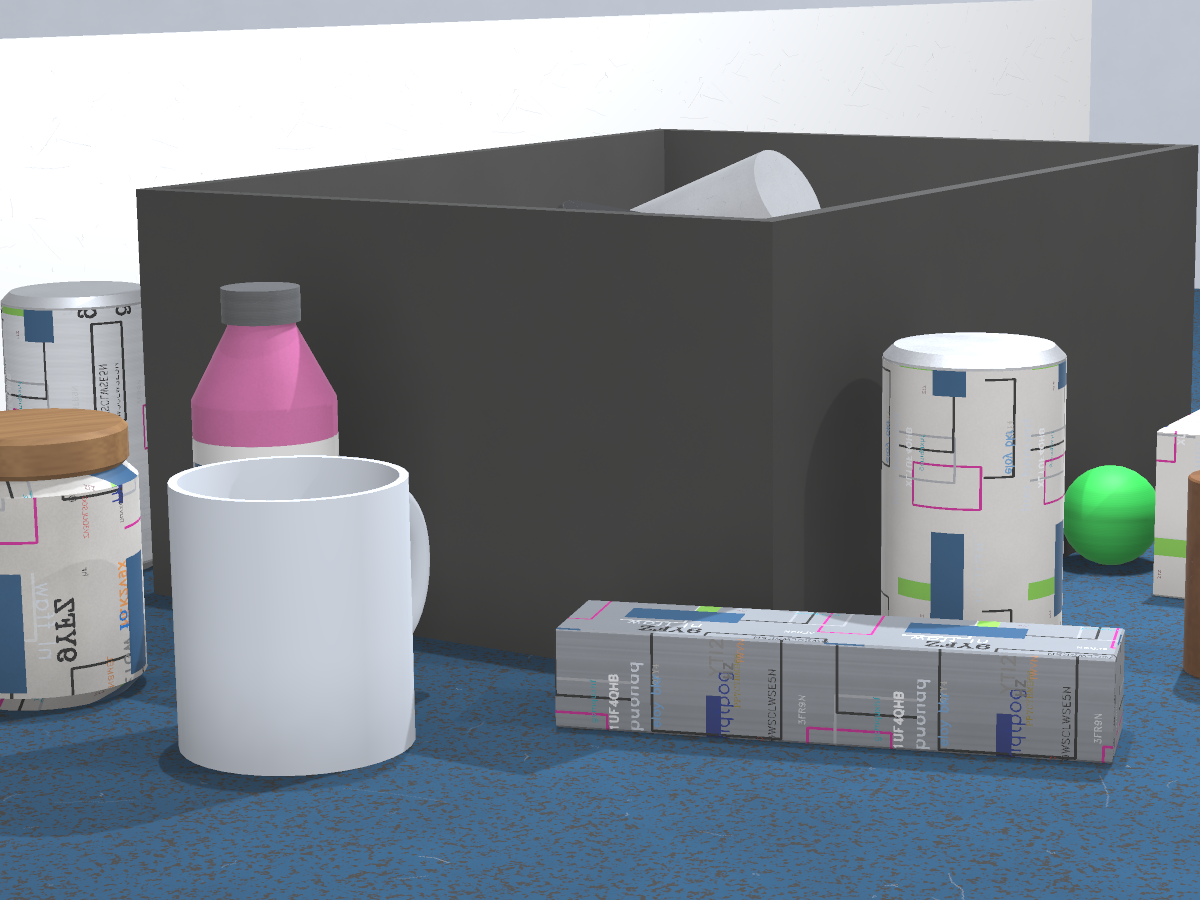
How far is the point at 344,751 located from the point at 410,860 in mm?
93

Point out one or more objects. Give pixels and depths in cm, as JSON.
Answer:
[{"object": "box", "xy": [843, 679], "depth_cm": 89.1}, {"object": "can", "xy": [973, 478], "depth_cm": 94.1}]

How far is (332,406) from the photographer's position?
1.011 m

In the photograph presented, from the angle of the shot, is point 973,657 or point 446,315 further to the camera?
point 446,315

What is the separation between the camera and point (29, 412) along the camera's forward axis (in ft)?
3.238

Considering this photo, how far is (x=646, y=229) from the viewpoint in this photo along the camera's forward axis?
958 millimetres

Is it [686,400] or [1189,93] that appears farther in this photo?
[1189,93]

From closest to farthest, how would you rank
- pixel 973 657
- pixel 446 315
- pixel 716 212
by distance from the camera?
pixel 973 657
pixel 446 315
pixel 716 212

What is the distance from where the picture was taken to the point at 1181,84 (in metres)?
3.998

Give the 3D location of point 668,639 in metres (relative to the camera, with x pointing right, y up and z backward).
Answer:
(0.023, -0.064, -0.905)

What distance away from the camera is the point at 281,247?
105.4 centimetres

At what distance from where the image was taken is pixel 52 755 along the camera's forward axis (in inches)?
35.33

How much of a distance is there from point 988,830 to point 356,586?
0.714 ft

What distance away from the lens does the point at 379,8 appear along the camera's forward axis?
4100 millimetres

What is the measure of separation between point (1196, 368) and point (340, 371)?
79.3 cm

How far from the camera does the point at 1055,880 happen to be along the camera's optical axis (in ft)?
2.510

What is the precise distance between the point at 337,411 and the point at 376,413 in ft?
0.078

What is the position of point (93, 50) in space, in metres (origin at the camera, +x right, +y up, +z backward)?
(-0.278, 0.219, -1.465)
